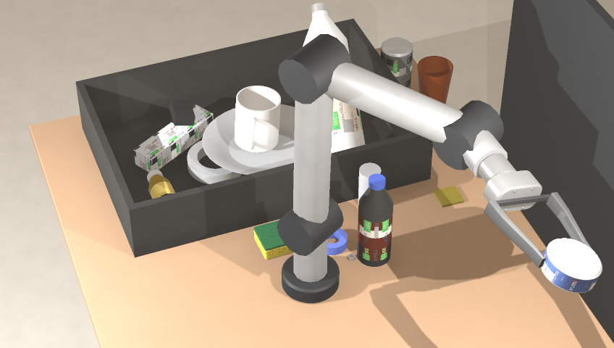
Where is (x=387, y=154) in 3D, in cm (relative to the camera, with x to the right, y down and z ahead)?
(15.2, -3.8, 253.9)

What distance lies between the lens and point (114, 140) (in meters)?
2.713

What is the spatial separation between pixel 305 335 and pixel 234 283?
179 mm

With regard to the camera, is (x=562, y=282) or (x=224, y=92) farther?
(x=224, y=92)

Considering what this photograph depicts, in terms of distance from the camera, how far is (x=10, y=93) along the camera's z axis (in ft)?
12.868

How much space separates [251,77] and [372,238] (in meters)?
0.567

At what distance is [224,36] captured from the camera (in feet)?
13.549

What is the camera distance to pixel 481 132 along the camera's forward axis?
2.086m

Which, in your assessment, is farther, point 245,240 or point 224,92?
point 224,92

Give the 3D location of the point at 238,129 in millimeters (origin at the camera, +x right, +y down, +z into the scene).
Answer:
(-133, -87, 2605)

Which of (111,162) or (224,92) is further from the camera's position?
(224,92)

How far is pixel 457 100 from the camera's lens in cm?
389.3

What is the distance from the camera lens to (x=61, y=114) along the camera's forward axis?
384.9 centimetres

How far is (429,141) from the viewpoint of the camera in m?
2.558

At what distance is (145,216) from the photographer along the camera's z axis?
2.412 meters

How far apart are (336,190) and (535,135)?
71.1 centimetres

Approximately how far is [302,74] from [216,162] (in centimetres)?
56.3
